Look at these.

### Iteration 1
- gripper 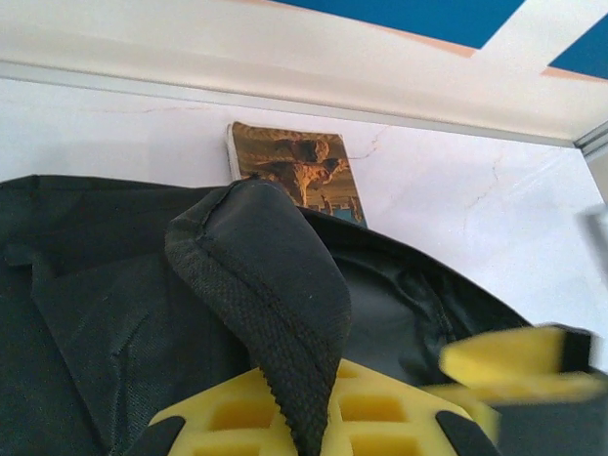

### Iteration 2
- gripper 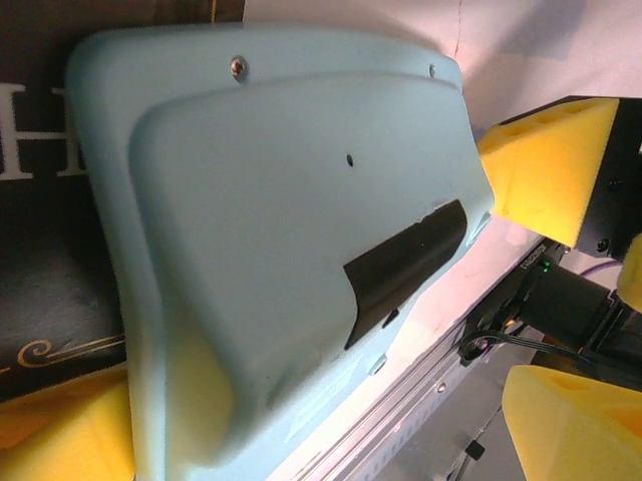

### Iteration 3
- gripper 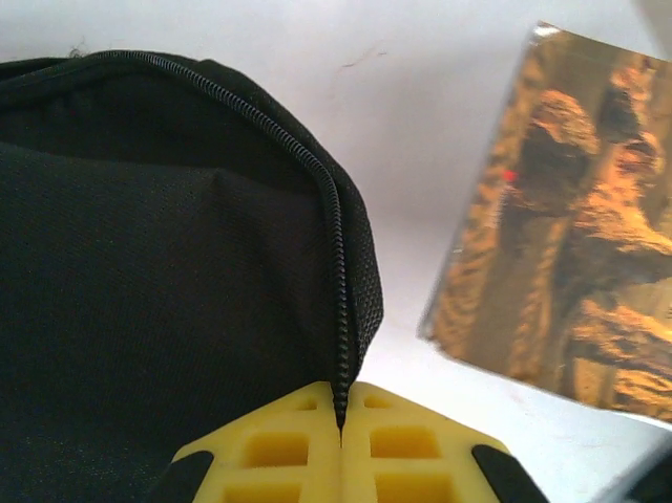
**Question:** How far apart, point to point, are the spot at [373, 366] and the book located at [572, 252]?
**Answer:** About 19.7 centimetres

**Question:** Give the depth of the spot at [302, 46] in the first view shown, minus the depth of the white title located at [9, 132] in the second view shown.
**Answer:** 40.7 centimetres

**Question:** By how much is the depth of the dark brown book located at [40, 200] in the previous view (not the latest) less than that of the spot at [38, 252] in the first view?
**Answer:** 22.7 centimetres

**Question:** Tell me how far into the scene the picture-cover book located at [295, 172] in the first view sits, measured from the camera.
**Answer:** About 47.2 centimetres

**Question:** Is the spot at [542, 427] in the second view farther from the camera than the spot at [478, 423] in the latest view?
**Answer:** Nope

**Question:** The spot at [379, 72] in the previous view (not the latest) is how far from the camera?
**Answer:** About 9.1 centimetres

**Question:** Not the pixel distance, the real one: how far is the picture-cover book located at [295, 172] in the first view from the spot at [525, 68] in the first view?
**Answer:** About 37.6 centimetres

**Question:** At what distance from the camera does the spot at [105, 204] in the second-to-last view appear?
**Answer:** About 5.4 centimetres

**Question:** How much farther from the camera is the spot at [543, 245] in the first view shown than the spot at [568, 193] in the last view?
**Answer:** 39.3 centimetres

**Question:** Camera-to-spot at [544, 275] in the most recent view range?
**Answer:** About 19.6 centimetres

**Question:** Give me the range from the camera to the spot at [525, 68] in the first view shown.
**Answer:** About 54.9 centimetres

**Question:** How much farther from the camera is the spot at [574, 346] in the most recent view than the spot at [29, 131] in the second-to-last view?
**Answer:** 13.4 centimetres

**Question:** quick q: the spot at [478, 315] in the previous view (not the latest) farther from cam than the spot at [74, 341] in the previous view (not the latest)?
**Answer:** Yep

